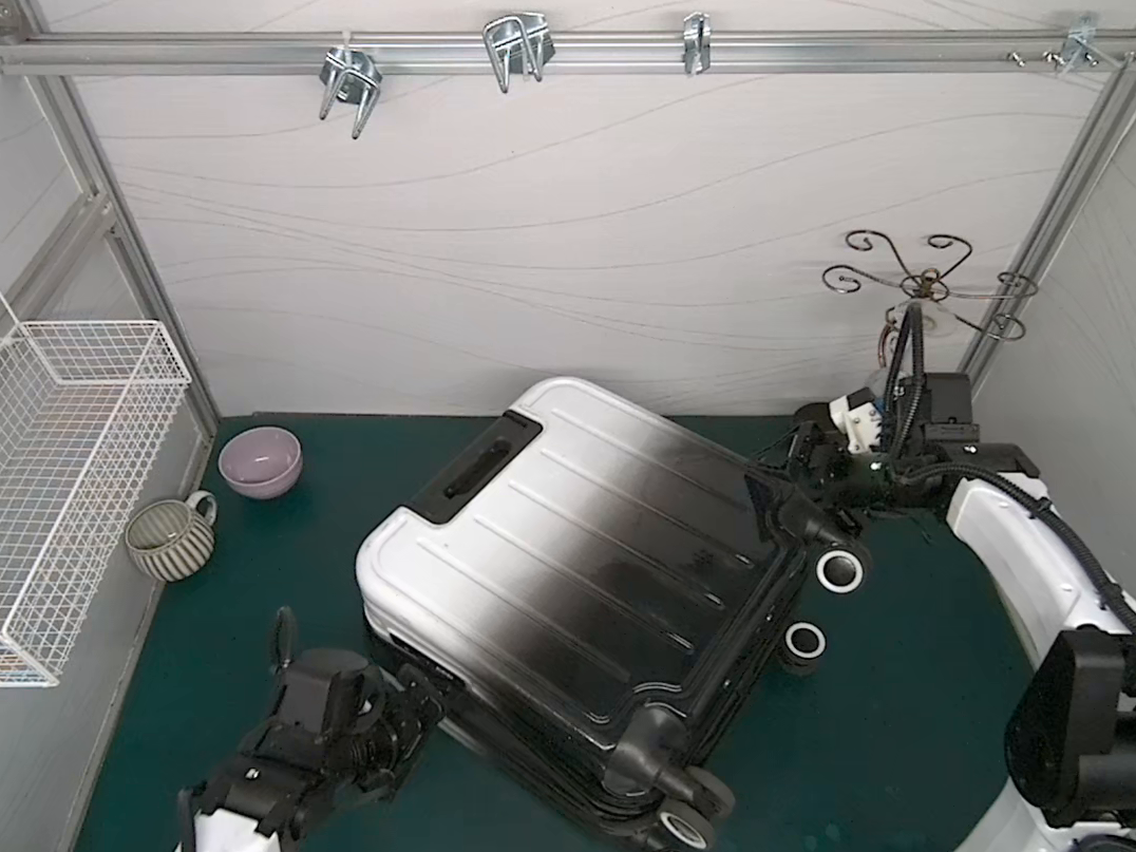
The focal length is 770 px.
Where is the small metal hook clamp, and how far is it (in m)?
(697, 54), 0.796 m
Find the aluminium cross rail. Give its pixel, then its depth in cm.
(12, 53), 78.4 cm
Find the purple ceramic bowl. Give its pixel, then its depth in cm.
(260, 461), 114.2 cm
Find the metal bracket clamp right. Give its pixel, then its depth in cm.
(1083, 43), 78.3 cm
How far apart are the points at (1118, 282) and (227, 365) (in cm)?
118.2
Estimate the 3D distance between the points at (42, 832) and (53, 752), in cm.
8.4
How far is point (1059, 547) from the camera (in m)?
0.560
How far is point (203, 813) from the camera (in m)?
0.560
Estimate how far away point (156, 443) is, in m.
0.756
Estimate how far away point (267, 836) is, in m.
0.552
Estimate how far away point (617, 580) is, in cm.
78.6
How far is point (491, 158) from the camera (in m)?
0.945
